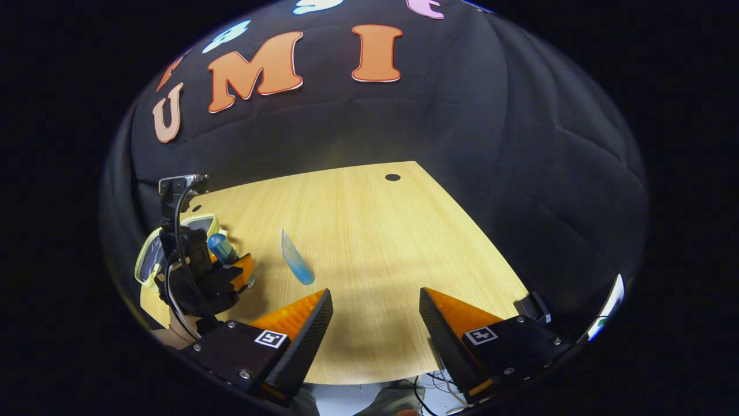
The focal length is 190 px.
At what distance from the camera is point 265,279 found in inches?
11.73

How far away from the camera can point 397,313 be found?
24.3 cm

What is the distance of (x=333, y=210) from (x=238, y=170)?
478 mm

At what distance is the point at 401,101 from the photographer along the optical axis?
0.495m

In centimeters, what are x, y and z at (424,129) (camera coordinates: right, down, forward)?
(19.5, -33.8, 57.8)

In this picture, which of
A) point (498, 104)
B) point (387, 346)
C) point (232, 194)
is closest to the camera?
point (387, 346)

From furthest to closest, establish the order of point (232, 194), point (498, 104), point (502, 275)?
point (232, 194), point (498, 104), point (502, 275)

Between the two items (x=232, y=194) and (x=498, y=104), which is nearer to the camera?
(x=498, y=104)

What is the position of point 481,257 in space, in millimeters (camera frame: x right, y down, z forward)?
(219, 99, 306)

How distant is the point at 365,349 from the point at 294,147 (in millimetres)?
656

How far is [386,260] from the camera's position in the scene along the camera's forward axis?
0.329 metres

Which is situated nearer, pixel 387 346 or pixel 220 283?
pixel 220 283

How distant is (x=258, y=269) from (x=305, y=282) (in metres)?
0.123

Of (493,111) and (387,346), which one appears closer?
(387,346)

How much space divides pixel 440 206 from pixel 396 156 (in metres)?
0.315

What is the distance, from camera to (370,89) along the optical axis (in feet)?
1.489

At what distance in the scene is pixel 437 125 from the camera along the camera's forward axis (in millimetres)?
565

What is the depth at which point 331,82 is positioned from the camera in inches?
16.42

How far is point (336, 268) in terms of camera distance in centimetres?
31.9

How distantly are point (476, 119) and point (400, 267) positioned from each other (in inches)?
23.06

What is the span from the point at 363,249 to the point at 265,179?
53.8 centimetres

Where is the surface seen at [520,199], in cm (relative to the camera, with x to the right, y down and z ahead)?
(51.1, -5.5, 47.4)

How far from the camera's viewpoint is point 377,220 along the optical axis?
0.420 m
